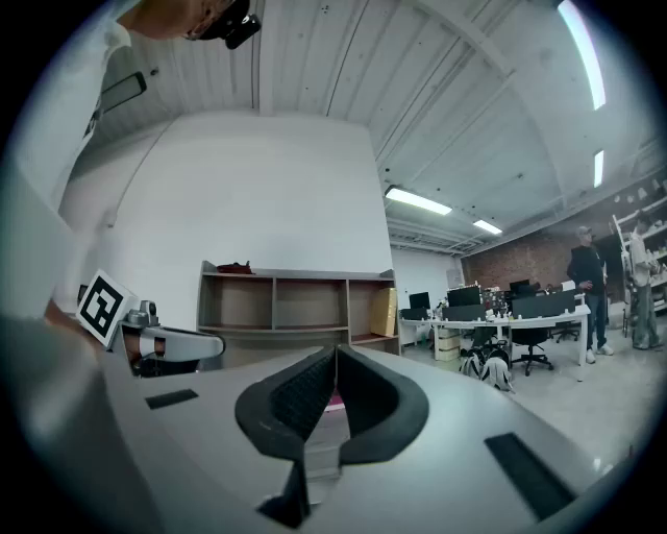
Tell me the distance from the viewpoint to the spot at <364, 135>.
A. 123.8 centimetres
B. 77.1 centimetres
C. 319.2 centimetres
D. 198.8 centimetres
A.
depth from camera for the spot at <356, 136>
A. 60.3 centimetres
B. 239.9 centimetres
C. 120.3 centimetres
C.
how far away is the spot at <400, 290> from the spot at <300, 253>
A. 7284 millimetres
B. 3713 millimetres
B.
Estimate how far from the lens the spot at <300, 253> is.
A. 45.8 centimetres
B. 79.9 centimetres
B.
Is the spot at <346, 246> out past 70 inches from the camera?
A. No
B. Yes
A.
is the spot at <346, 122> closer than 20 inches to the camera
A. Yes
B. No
B.
